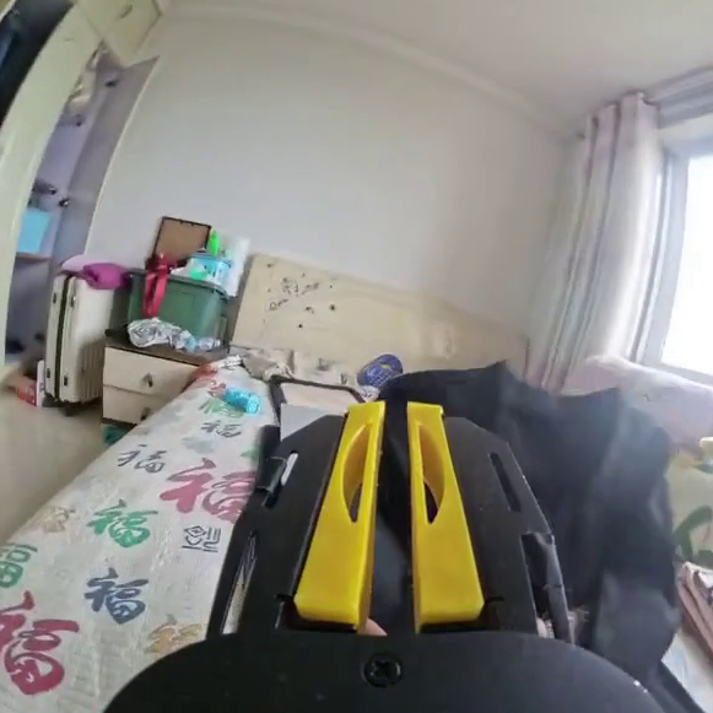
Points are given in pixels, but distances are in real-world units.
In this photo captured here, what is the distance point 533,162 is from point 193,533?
209.32 inches

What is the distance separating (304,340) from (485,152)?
333.8 centimetres

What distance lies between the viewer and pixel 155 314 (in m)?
3.07

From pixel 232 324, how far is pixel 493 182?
144.44 inches

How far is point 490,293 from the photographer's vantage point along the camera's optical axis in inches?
166.44

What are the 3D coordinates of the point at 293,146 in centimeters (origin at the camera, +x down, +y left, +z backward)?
(-244.4, 76.9, -364.7)

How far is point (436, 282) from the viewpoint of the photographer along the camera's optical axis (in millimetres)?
4136

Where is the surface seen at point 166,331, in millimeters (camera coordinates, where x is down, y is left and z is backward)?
(-255, 1727, -2913)

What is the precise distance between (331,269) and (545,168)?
3.31m

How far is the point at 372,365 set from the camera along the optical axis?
401.0 cm

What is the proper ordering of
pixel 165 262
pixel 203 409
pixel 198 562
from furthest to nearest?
pixel 165 262
pixel 203 409
pixel 198 562

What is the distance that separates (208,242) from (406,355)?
8.624 feet

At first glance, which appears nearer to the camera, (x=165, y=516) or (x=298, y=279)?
(x=165, y=516)

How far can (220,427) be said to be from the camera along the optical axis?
1.46m

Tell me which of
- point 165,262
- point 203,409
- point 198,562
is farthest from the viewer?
point 165,262

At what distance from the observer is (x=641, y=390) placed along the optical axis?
1.84 meters

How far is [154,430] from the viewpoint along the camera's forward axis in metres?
1.26

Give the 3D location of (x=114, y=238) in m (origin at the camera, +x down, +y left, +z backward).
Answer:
(-1.396, 2.760, -3.343)

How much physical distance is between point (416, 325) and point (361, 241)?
1217 mm

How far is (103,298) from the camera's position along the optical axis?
3.02 meters

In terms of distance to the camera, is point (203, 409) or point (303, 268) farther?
point (303, 268)

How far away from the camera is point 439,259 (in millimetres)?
4095
